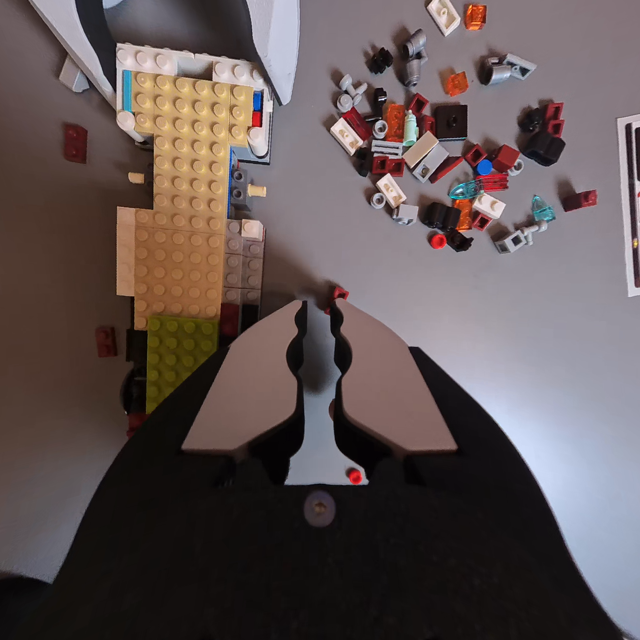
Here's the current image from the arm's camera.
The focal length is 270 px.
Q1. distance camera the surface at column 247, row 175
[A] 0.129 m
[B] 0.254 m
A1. [A]

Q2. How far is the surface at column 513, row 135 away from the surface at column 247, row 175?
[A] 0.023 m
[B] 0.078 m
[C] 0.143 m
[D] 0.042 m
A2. [C]

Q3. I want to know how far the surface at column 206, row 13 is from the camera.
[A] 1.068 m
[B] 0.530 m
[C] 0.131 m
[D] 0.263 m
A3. [C]

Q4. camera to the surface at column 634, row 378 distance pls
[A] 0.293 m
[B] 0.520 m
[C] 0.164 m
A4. [C]

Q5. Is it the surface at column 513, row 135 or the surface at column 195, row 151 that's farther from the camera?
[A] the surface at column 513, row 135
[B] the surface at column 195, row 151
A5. [A]

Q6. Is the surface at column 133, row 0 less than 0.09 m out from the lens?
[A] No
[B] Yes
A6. [A]

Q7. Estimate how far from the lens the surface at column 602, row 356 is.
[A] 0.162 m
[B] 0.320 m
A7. [A]

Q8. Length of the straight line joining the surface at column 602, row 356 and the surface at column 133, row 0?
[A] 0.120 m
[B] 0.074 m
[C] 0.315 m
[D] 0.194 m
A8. [C]

